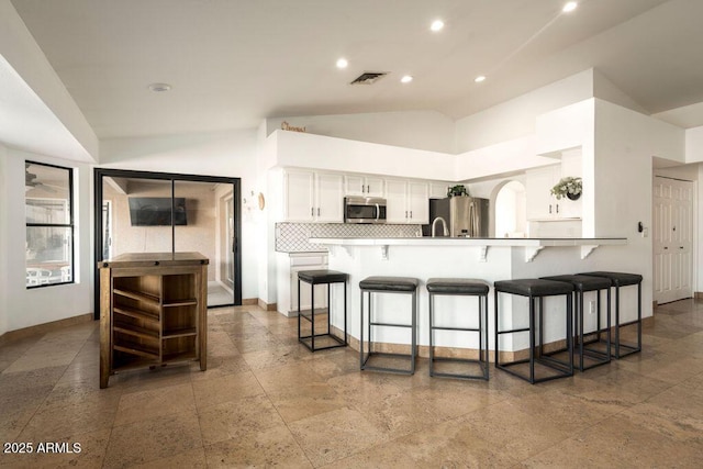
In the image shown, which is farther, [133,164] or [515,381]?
[133,164]

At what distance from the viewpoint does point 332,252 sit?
4117mm

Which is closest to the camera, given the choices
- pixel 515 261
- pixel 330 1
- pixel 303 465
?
pixel 303 465

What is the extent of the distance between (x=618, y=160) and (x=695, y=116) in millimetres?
2124

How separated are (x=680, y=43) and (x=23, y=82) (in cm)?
612

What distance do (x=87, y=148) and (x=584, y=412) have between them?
17.9 ft

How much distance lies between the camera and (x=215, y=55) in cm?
310

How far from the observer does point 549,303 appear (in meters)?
3.39

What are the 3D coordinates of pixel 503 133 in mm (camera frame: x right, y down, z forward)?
(2543, -1689, 6008)

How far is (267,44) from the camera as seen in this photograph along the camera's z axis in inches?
121

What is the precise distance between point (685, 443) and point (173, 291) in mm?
3764

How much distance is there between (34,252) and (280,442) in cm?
436

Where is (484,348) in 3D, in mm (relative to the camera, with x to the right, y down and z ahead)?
(1193, 1021, 3213)

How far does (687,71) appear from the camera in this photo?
4.44m

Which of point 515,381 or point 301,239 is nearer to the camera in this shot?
point 515,381

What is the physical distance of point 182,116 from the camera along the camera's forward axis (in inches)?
181

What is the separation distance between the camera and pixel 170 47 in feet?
9.32

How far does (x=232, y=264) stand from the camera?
5812 millimetres

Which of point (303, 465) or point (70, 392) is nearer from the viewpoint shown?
point (303, 465)

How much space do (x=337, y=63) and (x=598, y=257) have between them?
353 centimetres

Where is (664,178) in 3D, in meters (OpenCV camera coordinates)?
(5.14, -0.92, 5.91)

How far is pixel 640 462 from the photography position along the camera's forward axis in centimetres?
183

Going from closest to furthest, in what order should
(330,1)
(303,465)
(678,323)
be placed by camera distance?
(303,465), (330,1), (678,323)
